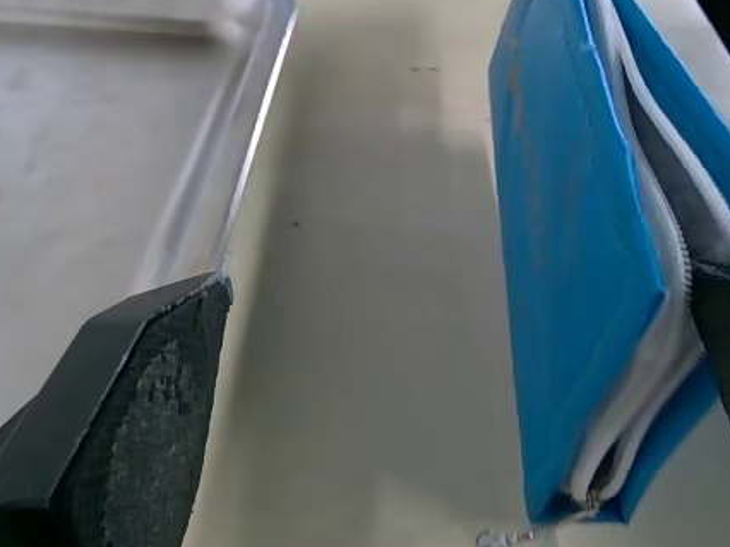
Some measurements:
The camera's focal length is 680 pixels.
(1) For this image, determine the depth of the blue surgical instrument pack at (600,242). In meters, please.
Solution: Approximately 0.100 m.
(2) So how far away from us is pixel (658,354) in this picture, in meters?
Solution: Approximately 0.093 m.
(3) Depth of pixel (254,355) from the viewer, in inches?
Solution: Approximately 7.4 in.
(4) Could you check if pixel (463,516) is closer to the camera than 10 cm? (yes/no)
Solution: No.
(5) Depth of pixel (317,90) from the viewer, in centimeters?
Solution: Approximately 28.3 cm.
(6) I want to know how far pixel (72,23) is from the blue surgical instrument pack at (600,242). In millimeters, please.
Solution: Approximately 315 mm.
